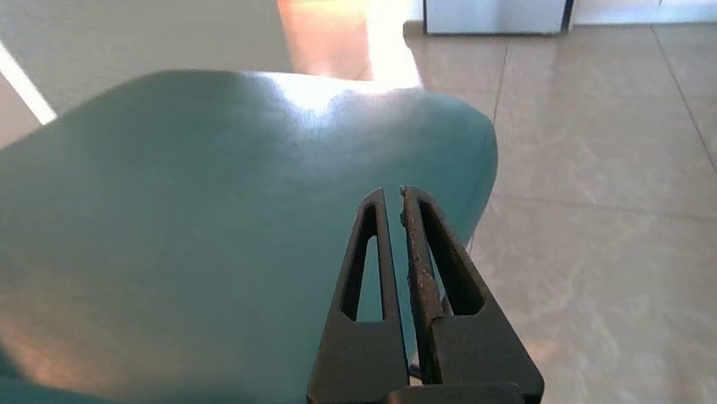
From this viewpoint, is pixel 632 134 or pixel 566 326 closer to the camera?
pixel 566 326

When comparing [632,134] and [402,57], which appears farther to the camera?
[402,57]

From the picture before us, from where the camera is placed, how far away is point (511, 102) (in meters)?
1.46

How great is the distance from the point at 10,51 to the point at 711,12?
2.27 m

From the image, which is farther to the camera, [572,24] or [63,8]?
[572,24]

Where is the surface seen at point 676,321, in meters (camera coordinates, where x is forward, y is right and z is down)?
(0.788, 0.653, 0.245)

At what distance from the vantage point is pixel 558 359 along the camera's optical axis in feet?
2.51

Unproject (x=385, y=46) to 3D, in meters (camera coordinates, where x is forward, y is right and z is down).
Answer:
(1.934, 0.134, -0.745)

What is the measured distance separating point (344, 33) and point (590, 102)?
1.27 m

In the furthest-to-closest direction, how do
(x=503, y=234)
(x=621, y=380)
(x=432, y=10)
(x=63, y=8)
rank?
1. (x=432, y=10)
2. (x=503, y=234)
3. (x=621, y=380)
4. (x=63, y=8)

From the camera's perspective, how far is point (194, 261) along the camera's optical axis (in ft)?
0.81

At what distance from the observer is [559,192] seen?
109.8cm

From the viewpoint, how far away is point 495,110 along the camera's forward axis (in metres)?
1.43

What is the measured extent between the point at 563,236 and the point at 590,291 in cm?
16.7

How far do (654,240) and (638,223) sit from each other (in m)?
0.06

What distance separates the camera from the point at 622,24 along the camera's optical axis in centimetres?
179.2

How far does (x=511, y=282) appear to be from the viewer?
35.71 inches

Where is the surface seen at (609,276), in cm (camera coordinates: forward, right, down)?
(88.6, 57.1, 16.9)

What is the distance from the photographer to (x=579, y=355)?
763 millimetres

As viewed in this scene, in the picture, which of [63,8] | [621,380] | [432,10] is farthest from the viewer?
[432,10]

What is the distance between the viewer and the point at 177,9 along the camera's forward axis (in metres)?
0.66

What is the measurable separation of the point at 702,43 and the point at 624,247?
1.25m

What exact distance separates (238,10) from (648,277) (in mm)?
1039
